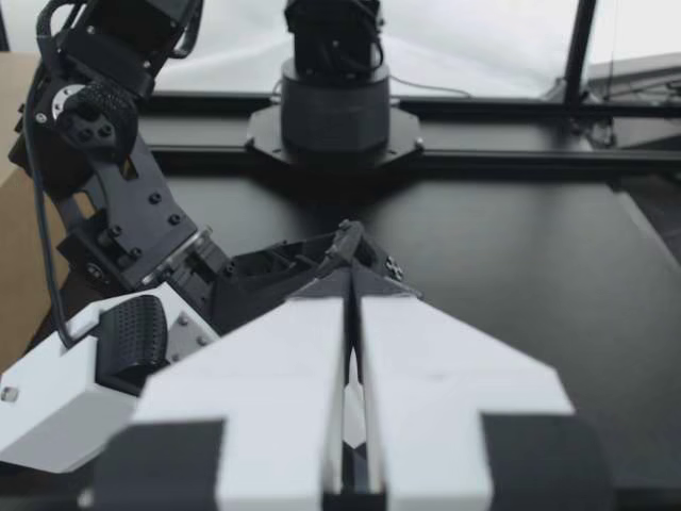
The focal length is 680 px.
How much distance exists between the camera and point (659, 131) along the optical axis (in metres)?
0.881

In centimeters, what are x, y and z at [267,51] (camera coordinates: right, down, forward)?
(-14.7, -31.4, 106.2)

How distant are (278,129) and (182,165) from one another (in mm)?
116

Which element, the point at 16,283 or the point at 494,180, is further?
the point at 494,180

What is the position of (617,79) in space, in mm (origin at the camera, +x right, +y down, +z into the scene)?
(404, -273, 1070)

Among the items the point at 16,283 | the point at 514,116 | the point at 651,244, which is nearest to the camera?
the point at 16,283

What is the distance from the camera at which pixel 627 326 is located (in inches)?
21.29

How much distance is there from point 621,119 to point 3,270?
0.759 meters

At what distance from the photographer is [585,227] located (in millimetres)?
665

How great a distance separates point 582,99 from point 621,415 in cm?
55.5

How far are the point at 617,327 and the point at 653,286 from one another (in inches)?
2.90

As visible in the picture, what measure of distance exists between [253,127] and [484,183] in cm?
27.1

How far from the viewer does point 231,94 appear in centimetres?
89.7

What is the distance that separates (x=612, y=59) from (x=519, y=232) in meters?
0.558

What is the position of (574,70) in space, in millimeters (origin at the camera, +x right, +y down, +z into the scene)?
(274, -234, 876)

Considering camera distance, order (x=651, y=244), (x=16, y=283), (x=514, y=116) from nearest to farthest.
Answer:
(x=16, y=283), (x=651, y=244), (x=514, y=116)

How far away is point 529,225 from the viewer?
66.4 cm

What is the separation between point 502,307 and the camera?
0.557 m

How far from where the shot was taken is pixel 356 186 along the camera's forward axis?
721 mm

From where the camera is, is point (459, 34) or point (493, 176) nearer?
point (493, 176)

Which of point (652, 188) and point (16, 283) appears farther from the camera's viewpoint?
point (652, 188)

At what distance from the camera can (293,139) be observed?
753 millimetres

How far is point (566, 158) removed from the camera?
75.8cm
